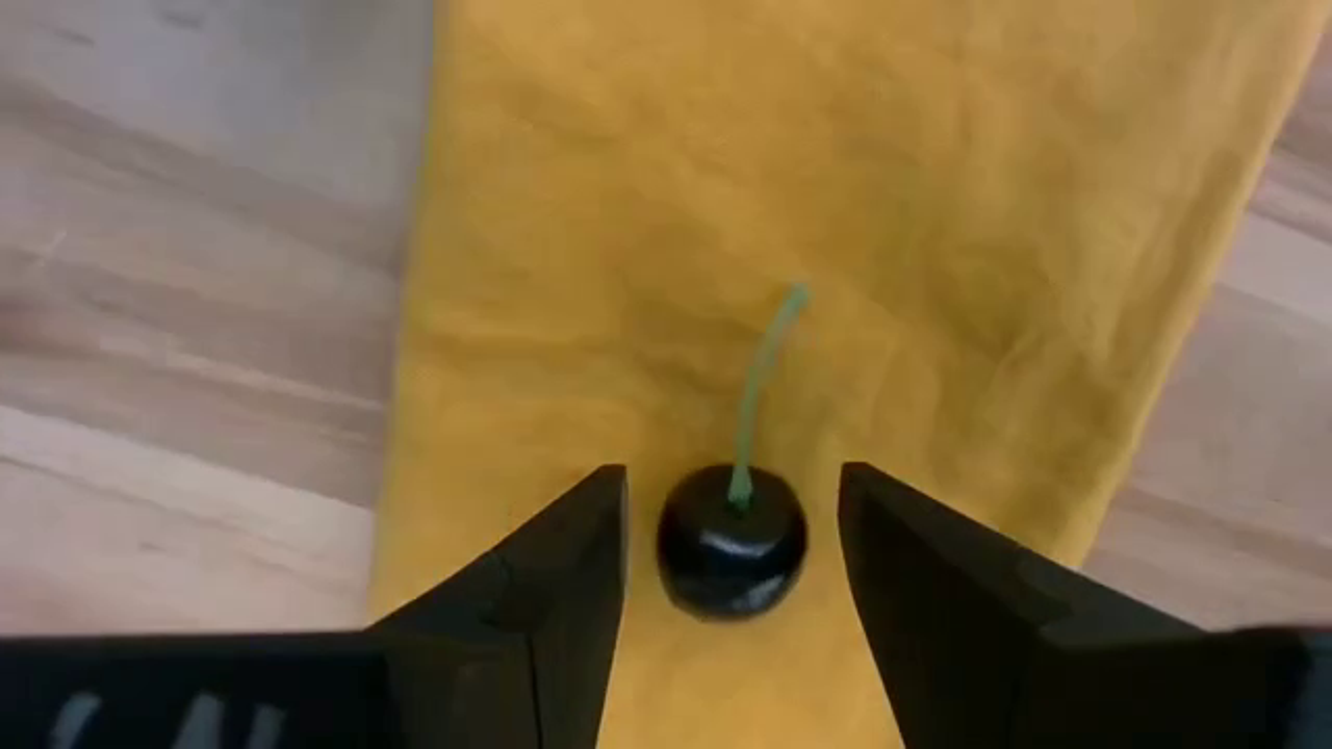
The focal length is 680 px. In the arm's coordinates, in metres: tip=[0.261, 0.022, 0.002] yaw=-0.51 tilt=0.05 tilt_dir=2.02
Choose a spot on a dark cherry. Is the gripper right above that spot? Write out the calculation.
Dark cherry: at (731, 535)
Going straight down, the gripper lands at: (744, 492)
Gap right in the picture ~ -0.002 m
Gap up in the picture ~ -0.006 m
Picture right, in the arm's axes = (cos(yaw), sin(yaw)) = (cos(-0.51), sin(-0.51)) = (0.873, -0.488)
Picture up, in the arm's axes = (-sin(yaw), cos(yaw)) = (0.488, 0.873)
Move = gap right * picture right + gap up * picture up = -0.002 * (0.873, -0.488) + (-0.006) * (0.488, 0.873) = (-0.005, -0.004) m
New position = tip + move = (0.261, 0.022) + (-0.005, -0.004) = (0.256, 0.018) m
Length of the move = sqrt((-0.005)**2 + (-0.004)**2) = 0.006 m
Lined up (within 0.02 m)? 0.006 < 0.02, so yes
